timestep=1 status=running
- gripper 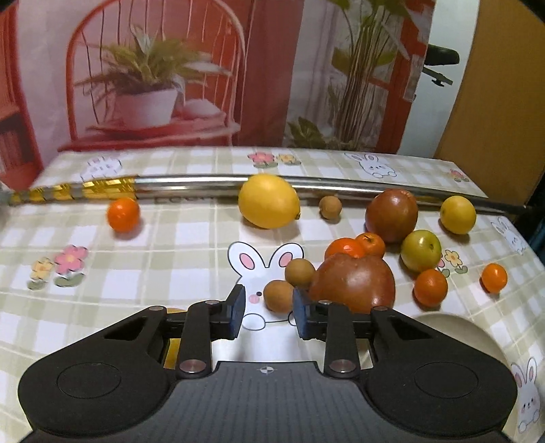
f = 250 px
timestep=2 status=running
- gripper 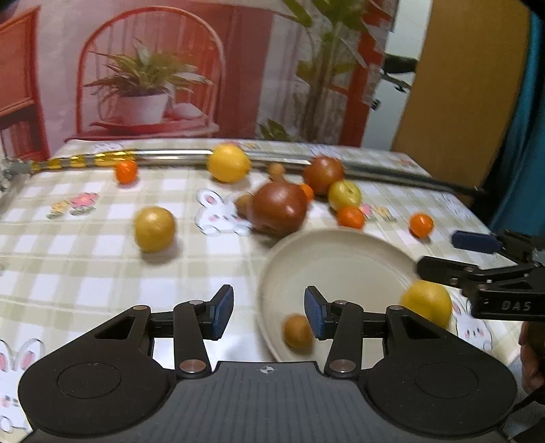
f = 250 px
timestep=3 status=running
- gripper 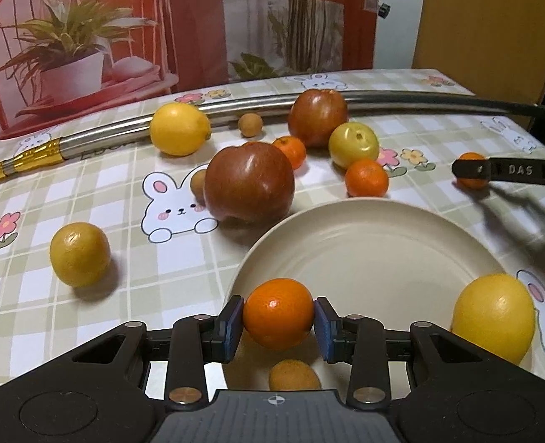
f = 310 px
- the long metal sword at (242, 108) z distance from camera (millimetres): 331
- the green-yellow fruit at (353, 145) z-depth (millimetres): 258
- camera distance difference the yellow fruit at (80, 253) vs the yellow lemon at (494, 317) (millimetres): 45
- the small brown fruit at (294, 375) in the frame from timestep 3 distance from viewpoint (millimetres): 132
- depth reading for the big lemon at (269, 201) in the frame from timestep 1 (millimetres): 235
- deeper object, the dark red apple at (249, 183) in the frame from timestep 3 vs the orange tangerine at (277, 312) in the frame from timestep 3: dark red apple
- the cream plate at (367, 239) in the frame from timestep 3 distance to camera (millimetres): 217
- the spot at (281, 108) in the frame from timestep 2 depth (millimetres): 684
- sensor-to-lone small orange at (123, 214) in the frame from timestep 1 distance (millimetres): 222
